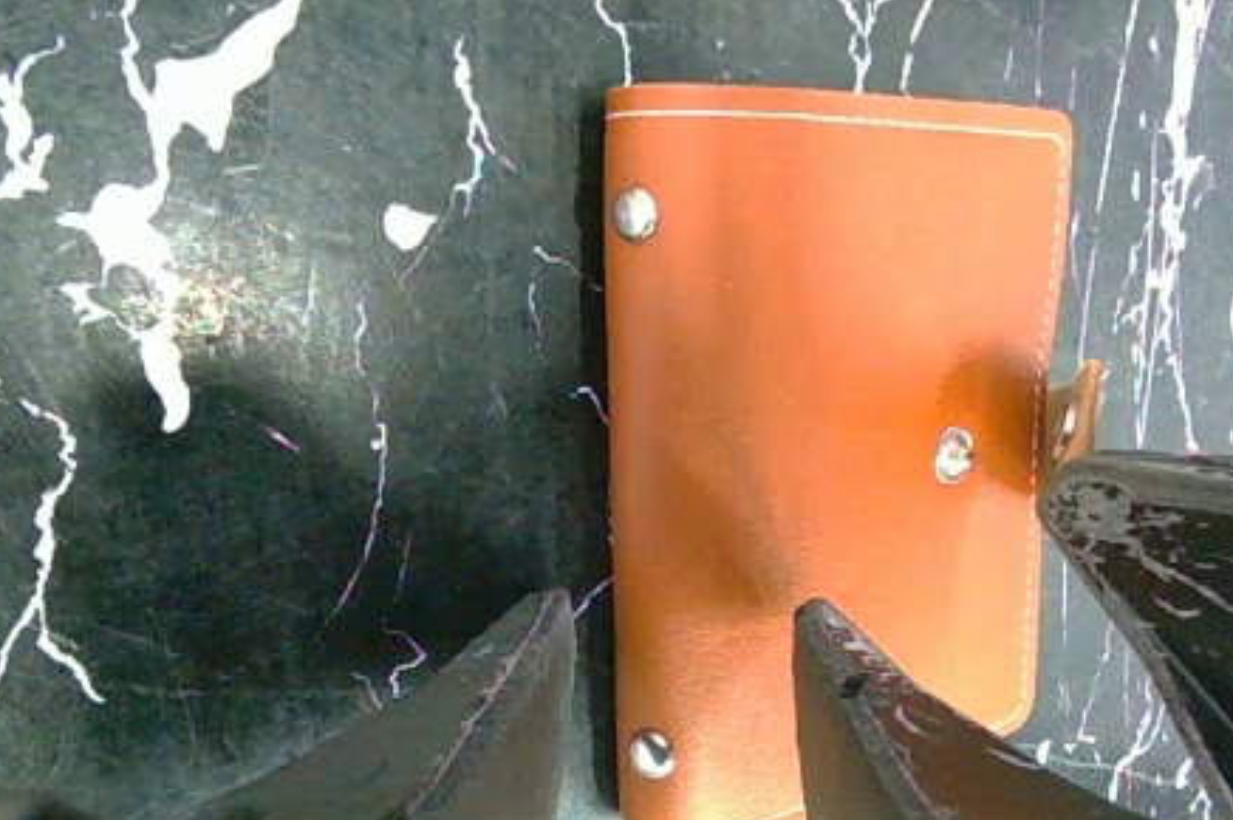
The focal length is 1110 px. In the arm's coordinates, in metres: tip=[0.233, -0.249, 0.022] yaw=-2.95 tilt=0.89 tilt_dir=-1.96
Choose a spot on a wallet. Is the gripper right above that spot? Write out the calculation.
Wallet: pixel (835, 261)
Going straight down, the gripper lands at: (676, 625)
Gap right in the picture ≈ 0.020 m
Gap up in the picture ≈ 0.048 m
Picture right, in the arm's axes = (cos(yaw), sin(yaw)) = (cos(-2.95), sin(-2.95)) = (-0.982, -0.190)
Picture up, in the arm's axes = (-sin(yaw), cos(yaw)) = (0.190, -0.982)
Move = gap right × picture right + gap up × picture up = 0.020 × (-0.982, -0.190) + 0.048 × (0.190, -0.982) = (-0.011, -0.051) m
Target = tip + move = (0.233, -0.249) + (-0.011, -0.051) = (0.222, -0.300) m
Length of the move = √((-0.011)² + (-0.051)²) = 0.052 m
Lined up (within 0.02 m)? 0.052 ≥ 0.02, so no
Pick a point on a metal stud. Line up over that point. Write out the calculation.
Metal stud: pixel (634, 210)
Going straight down, the gripper lands at: (676, 625)
Gap right in the picture ≈ -0.008 m
Gap up in the picture ≈ 0.054 m
Picture right, in the arm's axes = (cos(yaw), sin(yaw)) = (cos(-2.95), sin(-2.95)) = (-0.982, -0.190)
Picture up, in the arm's axes = (-sin(yaw), cos(yaw)) = (0.190, -0.982)
Move = gap right × picture right + gap up × picture up = -0.008 × (-0.982, -0.190) + 0.054 × (0.190, -0.982) = (0.018, -0.052) m
Target = tip + move = (0.233, -0.249) + (0.018, -0.052) = (0.251, -0.301) m
Length of the move = √(0.018² + (-0.052)²) = 0.055 m
Lined up before moving (within 0.02 m)? 0.055 ≥ 0.02, so no
